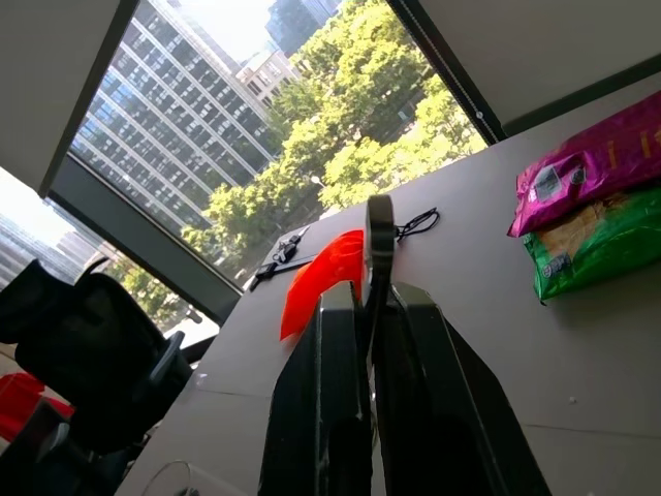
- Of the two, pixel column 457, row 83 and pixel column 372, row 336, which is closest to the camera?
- pixel column 372, row 336
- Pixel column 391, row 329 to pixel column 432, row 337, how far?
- approx. 0.3 inches
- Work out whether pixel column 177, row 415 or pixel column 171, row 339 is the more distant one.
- pixel column 171, row 339
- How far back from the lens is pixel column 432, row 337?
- approx. 2.8 inches
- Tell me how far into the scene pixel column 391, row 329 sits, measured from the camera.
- approx. 3.0 inches
